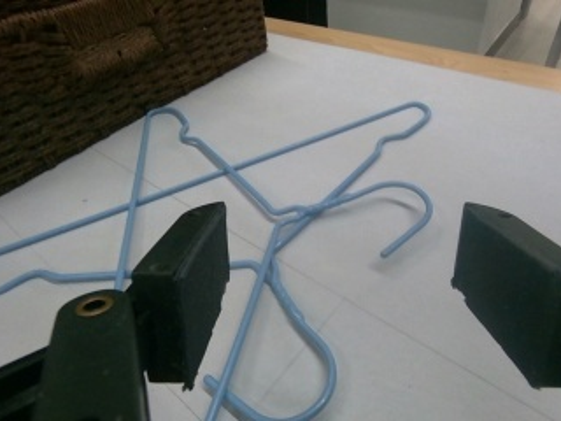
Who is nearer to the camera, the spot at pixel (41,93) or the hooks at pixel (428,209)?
The hooks at pixel (428,209)
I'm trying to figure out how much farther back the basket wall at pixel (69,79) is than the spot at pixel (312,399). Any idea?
Around 6.0 in
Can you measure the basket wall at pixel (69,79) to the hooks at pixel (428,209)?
Around 12.0 in
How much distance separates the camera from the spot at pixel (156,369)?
Around 3.0 in
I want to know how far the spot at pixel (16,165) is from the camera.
Around 12.8 in
